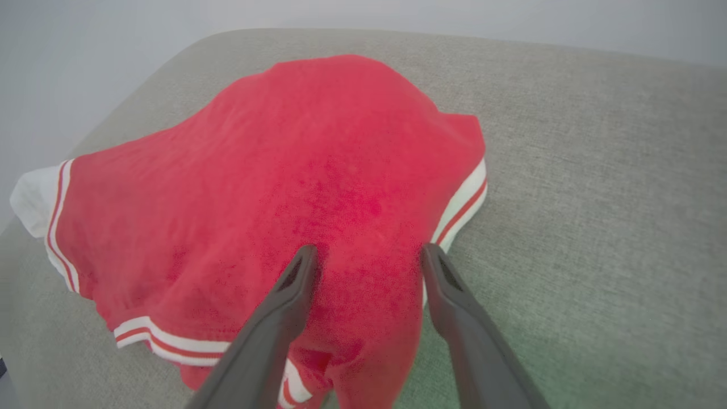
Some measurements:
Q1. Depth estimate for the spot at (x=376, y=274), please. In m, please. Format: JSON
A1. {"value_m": 0.101}

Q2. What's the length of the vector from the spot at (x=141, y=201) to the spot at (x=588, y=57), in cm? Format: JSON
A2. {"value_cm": 33.6}

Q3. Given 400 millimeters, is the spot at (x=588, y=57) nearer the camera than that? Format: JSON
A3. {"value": true}

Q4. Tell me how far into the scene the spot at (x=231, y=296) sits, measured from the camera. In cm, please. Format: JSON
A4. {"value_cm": 11.9}

